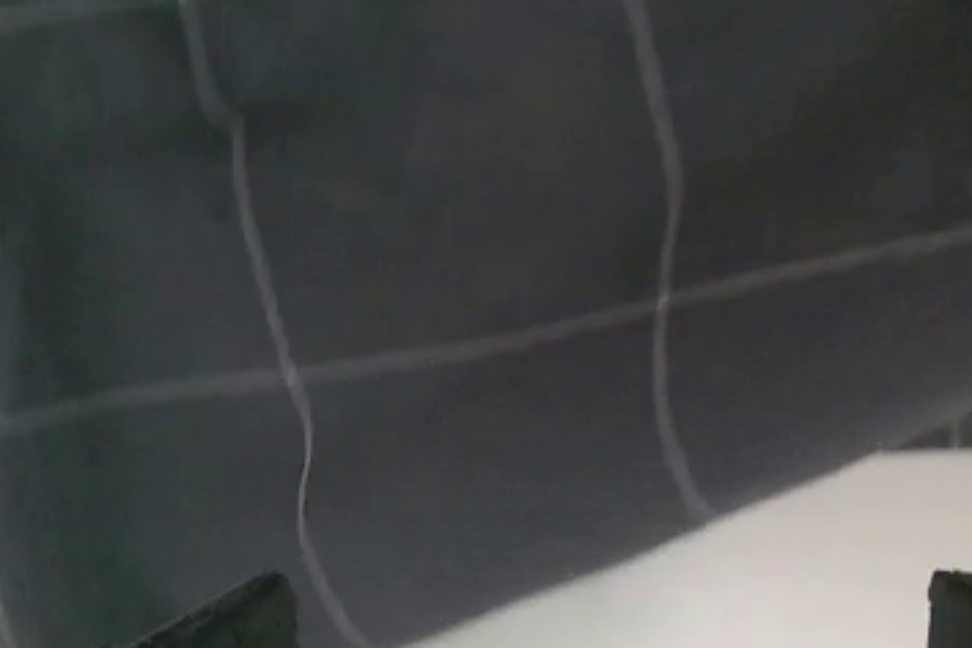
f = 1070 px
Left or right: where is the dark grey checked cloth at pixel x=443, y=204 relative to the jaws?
Left

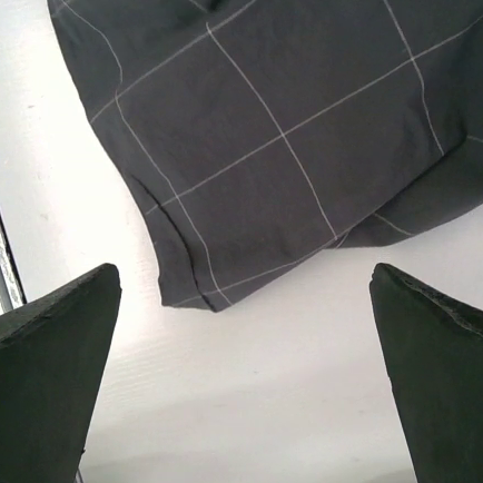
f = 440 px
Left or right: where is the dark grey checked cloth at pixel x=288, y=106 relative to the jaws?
Right

